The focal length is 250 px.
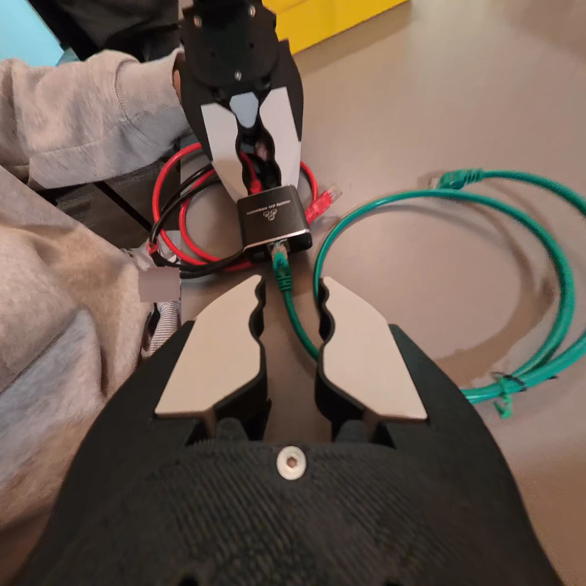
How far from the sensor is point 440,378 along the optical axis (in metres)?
0.074

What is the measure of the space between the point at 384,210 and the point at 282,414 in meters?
0.188

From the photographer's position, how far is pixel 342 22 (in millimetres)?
371

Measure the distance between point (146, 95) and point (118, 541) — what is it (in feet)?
1.216

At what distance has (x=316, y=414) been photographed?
0.161 m

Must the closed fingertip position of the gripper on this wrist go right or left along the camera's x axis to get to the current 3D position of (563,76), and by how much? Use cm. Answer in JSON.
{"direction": "right", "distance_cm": 27.1}

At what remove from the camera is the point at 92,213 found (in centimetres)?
158.2

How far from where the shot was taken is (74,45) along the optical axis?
773 mm

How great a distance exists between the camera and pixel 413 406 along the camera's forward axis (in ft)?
0.217

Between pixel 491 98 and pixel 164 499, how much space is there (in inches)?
15.45

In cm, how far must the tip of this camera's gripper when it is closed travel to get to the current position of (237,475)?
10.7

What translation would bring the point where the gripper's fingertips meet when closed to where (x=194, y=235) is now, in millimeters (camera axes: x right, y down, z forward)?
(-103, -53, 112)

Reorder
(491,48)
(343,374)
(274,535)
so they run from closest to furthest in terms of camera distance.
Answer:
(274,535) < (343,374) < (491,48)

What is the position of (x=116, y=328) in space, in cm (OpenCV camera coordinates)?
(-19.4, 3.9, 27.0)

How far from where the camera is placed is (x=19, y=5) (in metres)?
2.938

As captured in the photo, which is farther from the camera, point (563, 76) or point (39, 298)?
point (563, 76)

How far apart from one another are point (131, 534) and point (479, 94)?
403 mm

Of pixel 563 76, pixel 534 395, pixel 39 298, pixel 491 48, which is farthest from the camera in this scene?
pixel 491 48

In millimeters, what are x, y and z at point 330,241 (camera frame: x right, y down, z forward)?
(33, -45, 213)

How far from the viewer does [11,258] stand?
8.00 inches

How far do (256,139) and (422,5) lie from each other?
0.376 m

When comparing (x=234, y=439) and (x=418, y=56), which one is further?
(x=418, y=56)

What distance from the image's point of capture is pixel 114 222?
1.494 meters

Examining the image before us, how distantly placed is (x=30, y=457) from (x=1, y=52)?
15.409 feet

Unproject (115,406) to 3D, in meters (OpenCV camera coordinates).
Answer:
(-0.046, 0.030, 0.064)

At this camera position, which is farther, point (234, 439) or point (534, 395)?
point (534, 395)

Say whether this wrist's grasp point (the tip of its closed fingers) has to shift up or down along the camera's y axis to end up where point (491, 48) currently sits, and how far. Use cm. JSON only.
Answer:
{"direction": "up", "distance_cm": 28.2}
